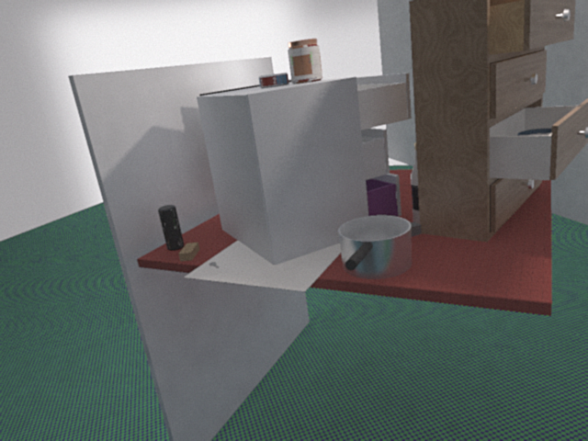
distance camera to the box seen at x=189, y=252 - 1.291 metres
excess range of the can seen at x=171, y=227 relative to the pot seen at x=381, y=252 - 0.354 metres
range to the surface at x=359, y=111 - 1.225 metres
est. distance the box seen at x=189, y=252 to the pot seen at x=381, y=252 - 0.564 metres
the can seen at x=171, y=227 to the surface at x=460, y=194 straight line - 0.820 metres
the surface at x=460, y=194 depth - 1.147 metres
depth reading for the surface at x=451, y=114 - 1.096 metres
the surface at x=425, y=188 z-depth - 1.203 metres
